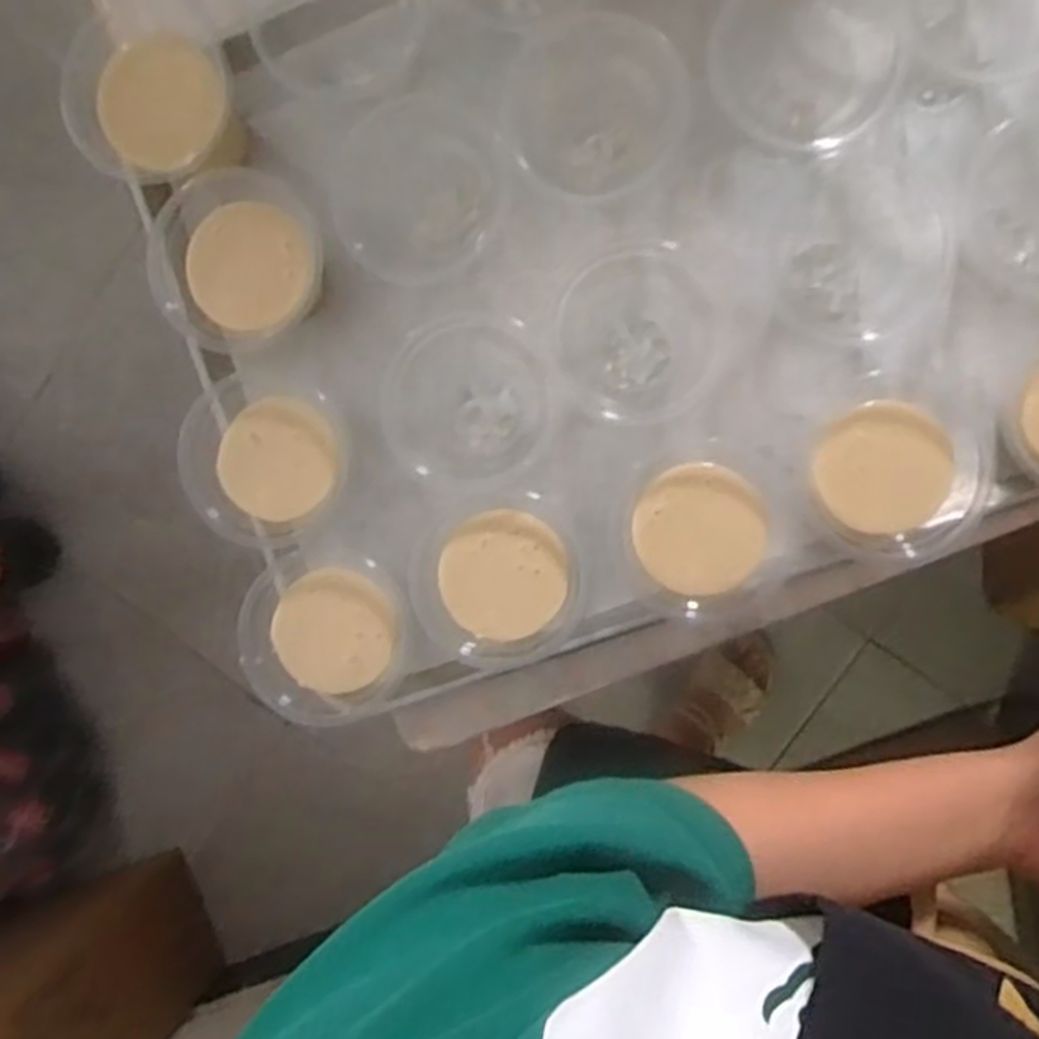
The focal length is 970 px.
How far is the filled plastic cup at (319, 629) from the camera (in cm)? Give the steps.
Opposite edges: (319, 555), (319, 725)
Actual size ≈ 9.6 cm
Size in pixels = 725 - 555 = 170 px
Depth = focal length · actual size / size in pixels = 970 · 9.6 / 170 = 54.8 cm
